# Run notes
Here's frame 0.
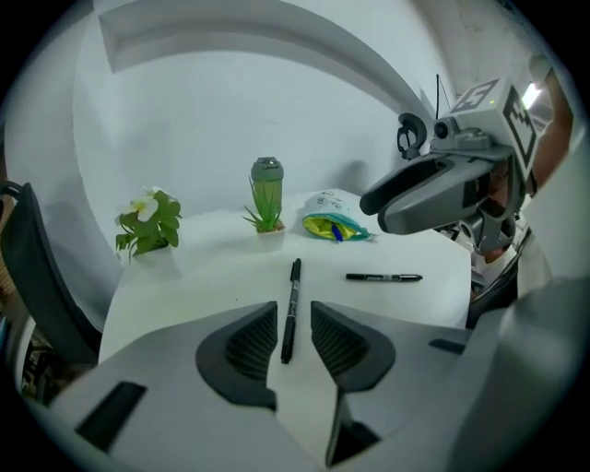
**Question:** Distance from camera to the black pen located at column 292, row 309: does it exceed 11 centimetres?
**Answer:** yep

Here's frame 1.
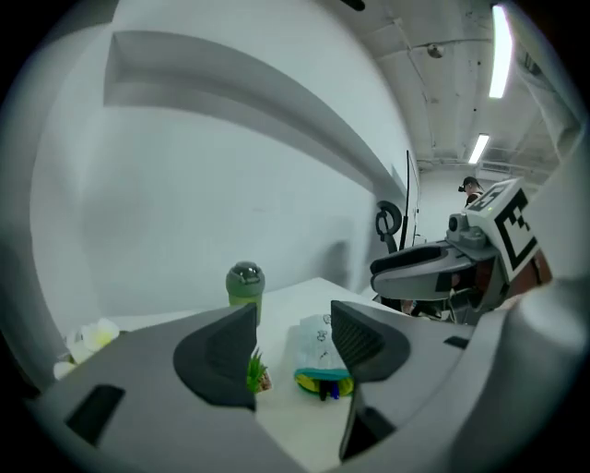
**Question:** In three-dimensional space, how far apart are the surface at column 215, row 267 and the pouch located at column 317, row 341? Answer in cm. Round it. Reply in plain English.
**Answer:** My estimate is 37 centimetres.

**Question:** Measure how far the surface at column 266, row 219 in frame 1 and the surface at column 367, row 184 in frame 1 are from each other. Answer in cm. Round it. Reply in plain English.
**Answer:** About 95 centimetres apart.

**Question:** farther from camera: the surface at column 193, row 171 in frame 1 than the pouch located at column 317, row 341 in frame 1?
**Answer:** yep

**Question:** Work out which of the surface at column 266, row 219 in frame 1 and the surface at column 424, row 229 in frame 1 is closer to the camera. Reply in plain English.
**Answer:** The surface at column 266, row 219 in frame 1 is in front.

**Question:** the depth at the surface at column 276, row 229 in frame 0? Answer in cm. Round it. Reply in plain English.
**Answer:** 23 centimetres.

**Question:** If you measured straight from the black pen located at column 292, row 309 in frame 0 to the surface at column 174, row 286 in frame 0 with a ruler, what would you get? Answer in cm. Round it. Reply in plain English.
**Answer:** Looks like 19 centimetres.

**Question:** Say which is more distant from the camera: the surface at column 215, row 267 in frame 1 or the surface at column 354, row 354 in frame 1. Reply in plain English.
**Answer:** The more distant is the surface at column 215, row 267 in frame 1.

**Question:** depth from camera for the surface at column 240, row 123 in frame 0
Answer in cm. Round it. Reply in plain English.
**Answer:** Its depth is about 39 centimetres.

